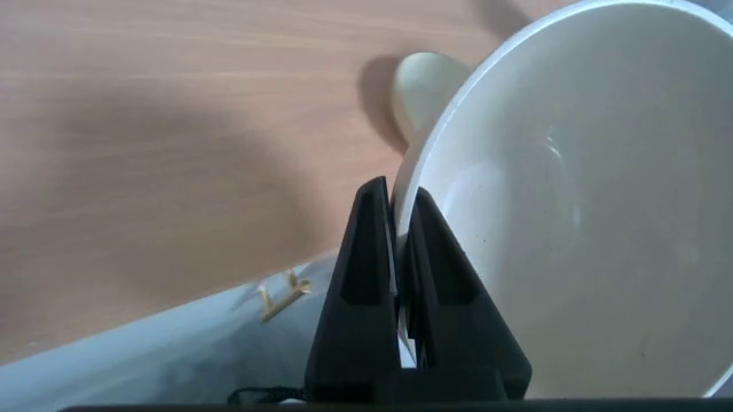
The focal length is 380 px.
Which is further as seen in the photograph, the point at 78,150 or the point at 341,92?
the point at 341,92

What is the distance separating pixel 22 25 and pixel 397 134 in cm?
27.9

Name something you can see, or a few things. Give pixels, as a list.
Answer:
- bowl [574, 206]

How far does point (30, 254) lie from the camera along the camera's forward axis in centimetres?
18.6

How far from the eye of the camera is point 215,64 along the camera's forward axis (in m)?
0.280

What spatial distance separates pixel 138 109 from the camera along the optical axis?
0.243 meters

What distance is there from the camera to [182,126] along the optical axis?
0.827 feet

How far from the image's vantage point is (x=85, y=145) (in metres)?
0.218

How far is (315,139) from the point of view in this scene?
0.993 ft

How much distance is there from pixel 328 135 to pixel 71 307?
0.204 meters

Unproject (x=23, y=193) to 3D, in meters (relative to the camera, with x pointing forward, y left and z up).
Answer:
(0.194, 0.179, 0.010)

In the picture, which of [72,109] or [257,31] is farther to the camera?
[257,31]

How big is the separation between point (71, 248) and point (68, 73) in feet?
0.387

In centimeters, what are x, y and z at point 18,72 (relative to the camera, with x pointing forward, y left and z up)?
(22.1, 20.6, 8.3)

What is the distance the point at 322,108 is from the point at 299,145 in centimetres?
4.6

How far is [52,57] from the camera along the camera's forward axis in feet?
0.764

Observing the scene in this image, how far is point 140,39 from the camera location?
26.3 centimetres
